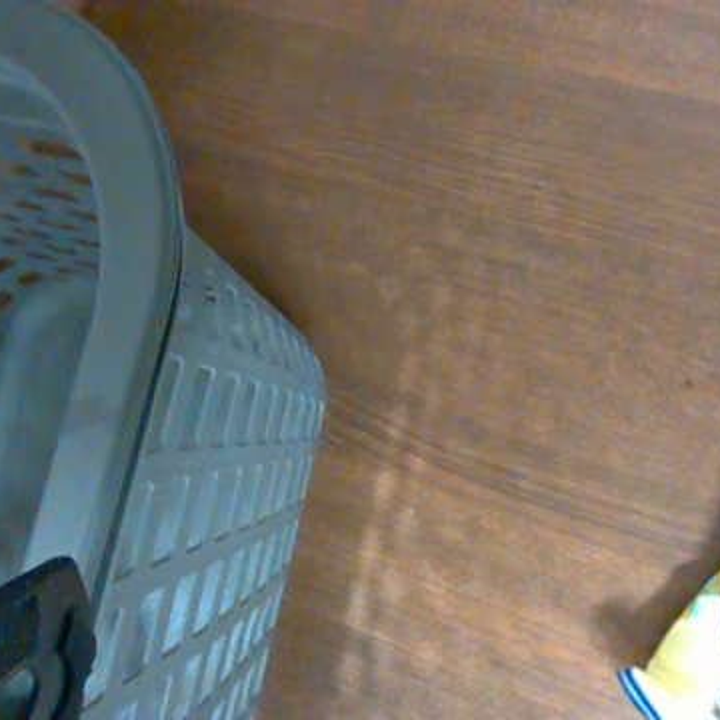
Q1. How far should the hand move laterally to line up with the grey perforated plastic basket located at 3,297 in centimeters? Reply in plain English.
A1. Seen from the wrist camera, the grey perforated plastic basket located at 3,297 is offset from the fingertips by 27.2 centimeters to the left.

Q2. The grey perforated plastic basket located at 3,297: how far in front of the fingers, along the direction the hand points in centimeters? Reply in plain English.
A2. Counting only the direction the gripper points, the grey perforated plastic basket located at 3,297 is ahead of the jaw tips by 33.0 centimeters.

